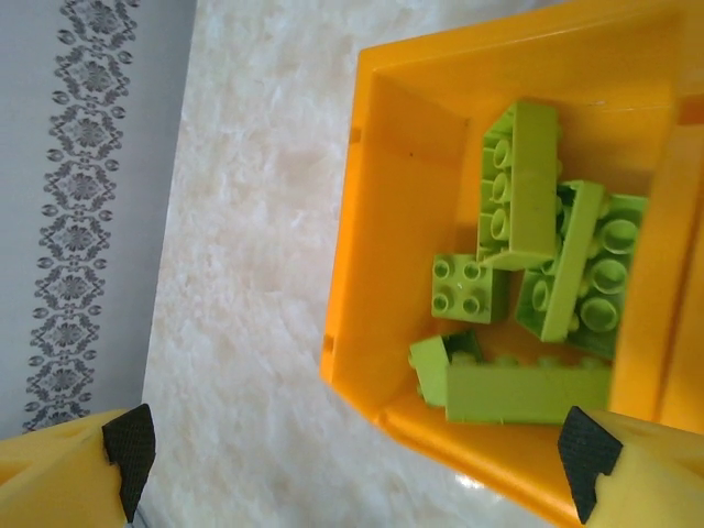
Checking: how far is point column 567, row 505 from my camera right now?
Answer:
roughly 0.151 m
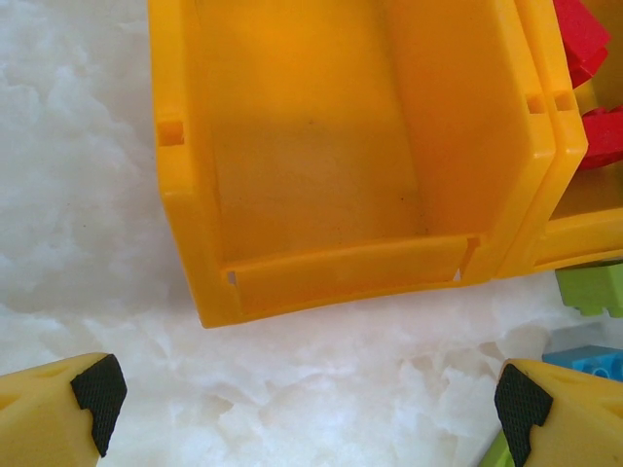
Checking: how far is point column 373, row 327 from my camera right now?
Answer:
roughly 0.182 m
